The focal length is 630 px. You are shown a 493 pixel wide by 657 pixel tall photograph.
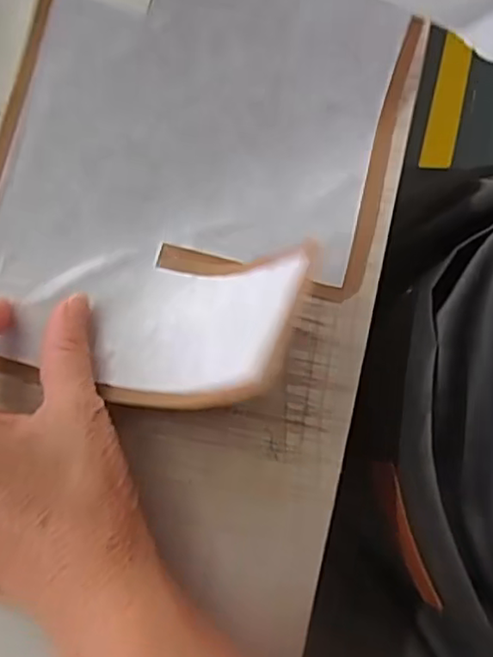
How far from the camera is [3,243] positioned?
301mm

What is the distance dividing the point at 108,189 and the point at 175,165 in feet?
0.116

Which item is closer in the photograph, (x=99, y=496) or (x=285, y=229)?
(x=99, y=496)

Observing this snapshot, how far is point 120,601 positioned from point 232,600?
57 mm

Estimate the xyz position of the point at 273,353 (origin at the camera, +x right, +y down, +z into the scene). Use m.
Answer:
(0.009, 0.008, 0.233)

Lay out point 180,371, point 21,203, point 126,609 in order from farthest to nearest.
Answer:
point 21,203 > point 180,371 > point 126,609

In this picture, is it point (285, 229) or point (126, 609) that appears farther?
point (285, 229)

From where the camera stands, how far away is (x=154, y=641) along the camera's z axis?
224 millimetres

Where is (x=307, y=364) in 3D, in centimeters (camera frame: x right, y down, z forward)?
(2.8, 1.5, 29.6)

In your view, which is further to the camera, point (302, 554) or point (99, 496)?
point (302, 554)

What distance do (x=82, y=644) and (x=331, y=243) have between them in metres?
0.194

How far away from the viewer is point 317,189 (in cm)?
31.5

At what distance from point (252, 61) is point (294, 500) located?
8.42 inches

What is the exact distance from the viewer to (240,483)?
28.4 centimetres

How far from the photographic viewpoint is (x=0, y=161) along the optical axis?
0.985 feet

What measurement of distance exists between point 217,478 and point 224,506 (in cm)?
1.2

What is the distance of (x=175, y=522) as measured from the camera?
279mm

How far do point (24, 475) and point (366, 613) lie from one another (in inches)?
8.32

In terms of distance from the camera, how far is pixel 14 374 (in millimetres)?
293

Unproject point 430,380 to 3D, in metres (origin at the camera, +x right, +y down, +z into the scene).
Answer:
(0.090, 0.023, 0.314)

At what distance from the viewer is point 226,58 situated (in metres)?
0.308

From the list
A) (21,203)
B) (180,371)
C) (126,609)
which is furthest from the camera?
(21,203)

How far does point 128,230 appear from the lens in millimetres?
305
